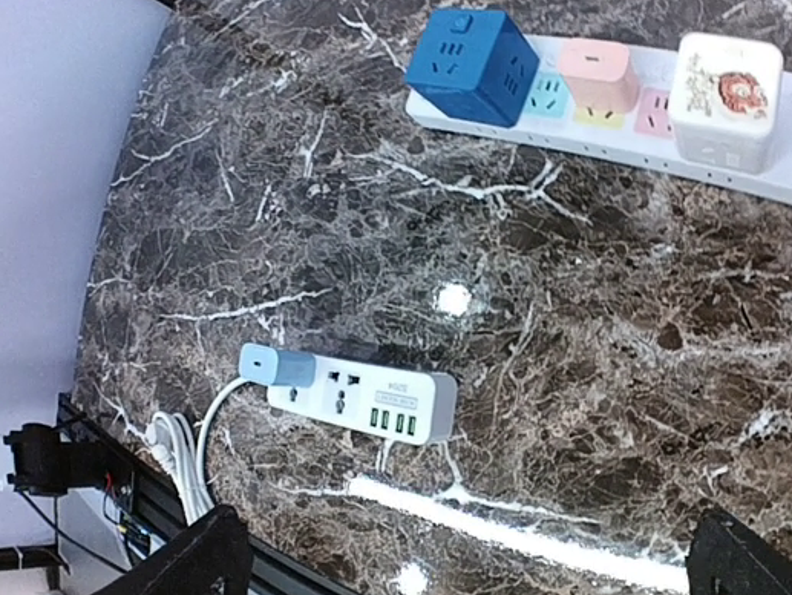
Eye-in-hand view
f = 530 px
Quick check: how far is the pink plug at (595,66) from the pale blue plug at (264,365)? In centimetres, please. 29.6 centimetres.
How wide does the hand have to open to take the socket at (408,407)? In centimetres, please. 4.9 centimetres.
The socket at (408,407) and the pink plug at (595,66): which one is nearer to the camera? The pink plug.
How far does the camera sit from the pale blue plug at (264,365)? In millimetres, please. 353 millimetres.
